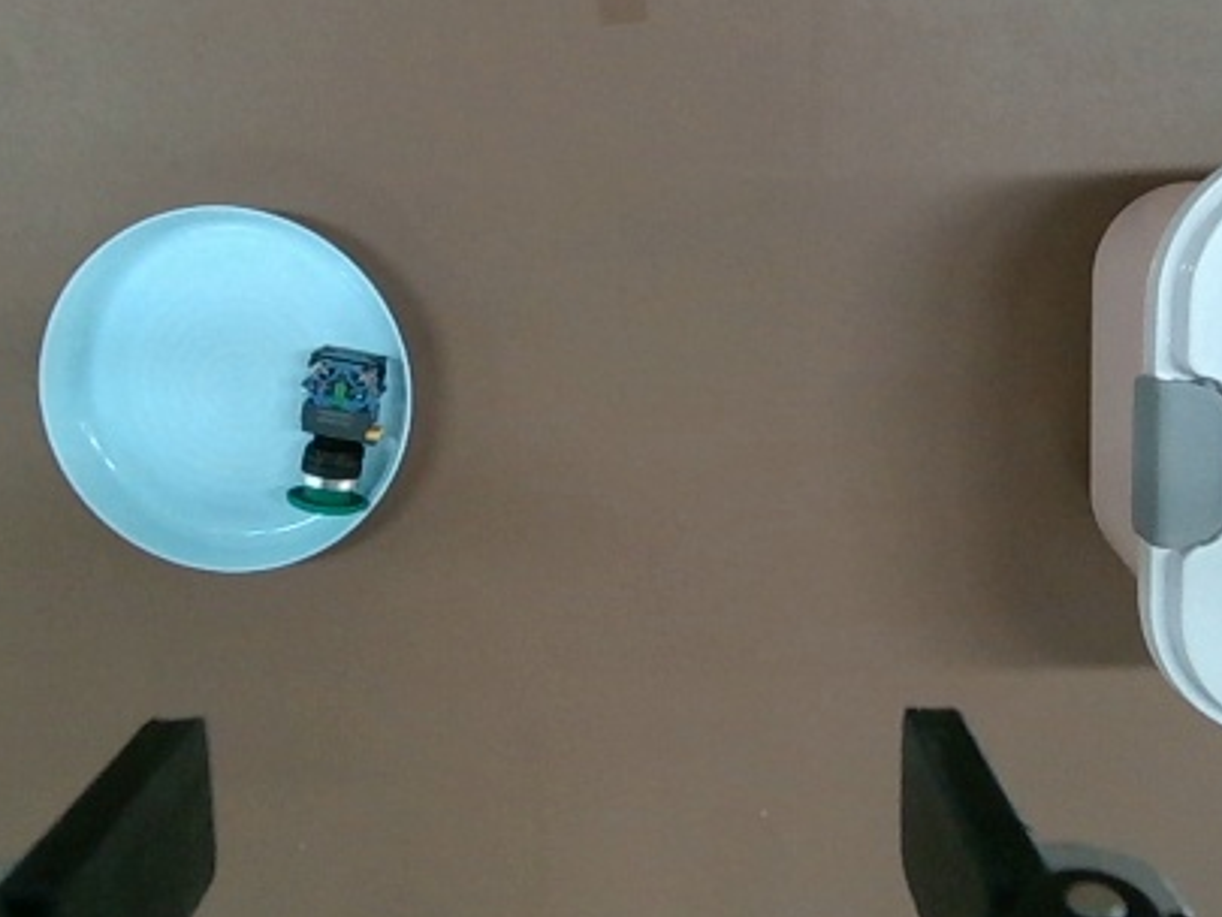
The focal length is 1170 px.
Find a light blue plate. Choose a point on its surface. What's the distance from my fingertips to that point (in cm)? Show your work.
Where the fingertips would meet: pixel (563, 732), depth ≈ 16.4 cm
Light blue plate: pixel (188, 324), depth ≈ 58.7 cm
Forward = object depth - fingertip depth = 58.7 - 16.4 = 42.3 cm
Right of the fingertips ≈ -21.5 cm
Down from the fingertips ≈ -4.5 cm
Straight-line distance = sqrt(forward^2 + right^2 + down^2) = sqrt(42.3^2 + (-21.5)^2 + (-4.5)^2) = 47.7 cm
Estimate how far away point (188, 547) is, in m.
0.591
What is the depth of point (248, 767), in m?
0.620
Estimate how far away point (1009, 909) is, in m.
0.109
